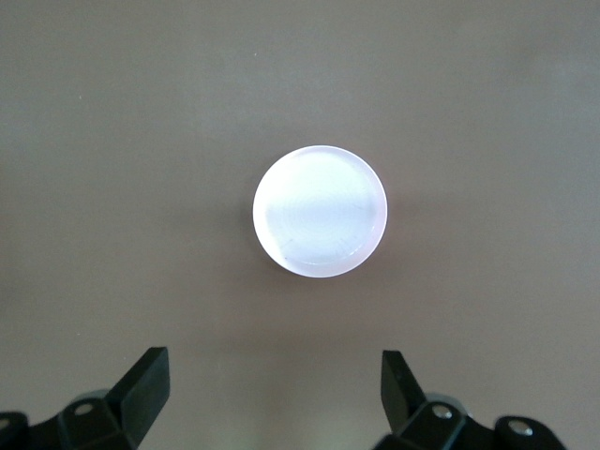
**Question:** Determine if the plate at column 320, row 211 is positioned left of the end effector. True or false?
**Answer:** false

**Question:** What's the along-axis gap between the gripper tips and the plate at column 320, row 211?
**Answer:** 361mm

